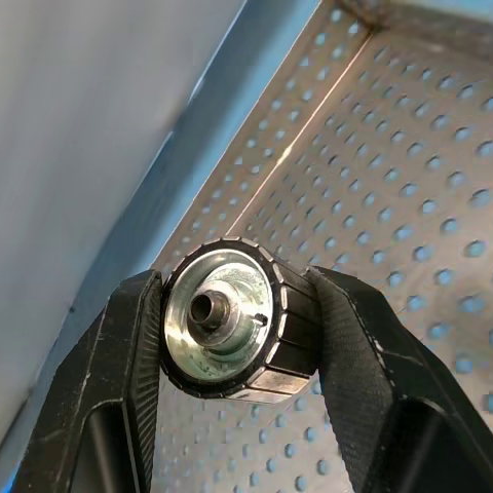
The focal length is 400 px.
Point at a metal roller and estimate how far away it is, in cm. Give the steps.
Location: (241, 320)
Opposite edges: (237, 398), (247, 239)
Size in pixels = √((247 − 237)² + (398 − 239)²) = 159 px
Actual size ≈ 3.5 cm
Depth = focal length × actual size / size in pixels = 400 × 3.5 / 159 = 8.8 cm
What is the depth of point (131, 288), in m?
0.089
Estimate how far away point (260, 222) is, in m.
0.275
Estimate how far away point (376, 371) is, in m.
0.065
